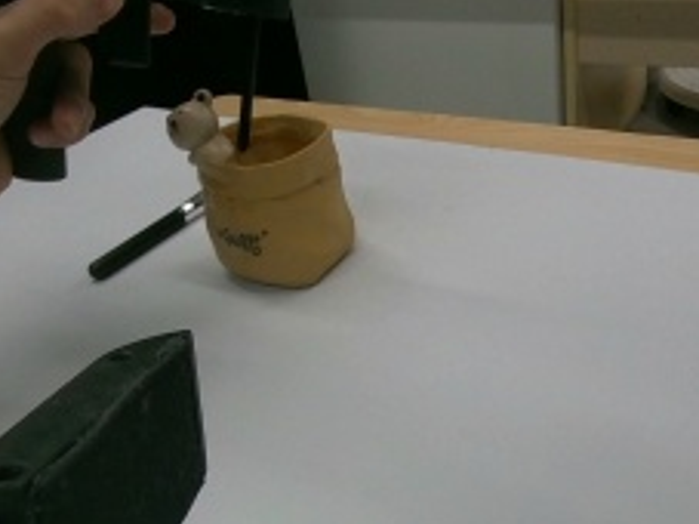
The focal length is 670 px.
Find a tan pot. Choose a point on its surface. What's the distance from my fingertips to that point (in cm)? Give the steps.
Where the fingertips would meet: pixel (483, 355), depth ≈ 11.2 cm
Tan pot: pixel (278, 217), depth ≈ 35.3 cm
Ahead = object depth - fingertip depth = 35.3 - 11.2 = 24.1 cm
Right of the fingertips ≈ -8.9 cm
Down from the fingertips ≈ -5.8 cm
Distance = √(ahead² + right² + down²) = √(24.1² + (-8.9)² + (-5.8)²) = 26.3 cm
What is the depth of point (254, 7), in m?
0.312
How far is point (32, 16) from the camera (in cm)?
25.2
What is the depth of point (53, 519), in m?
0.061
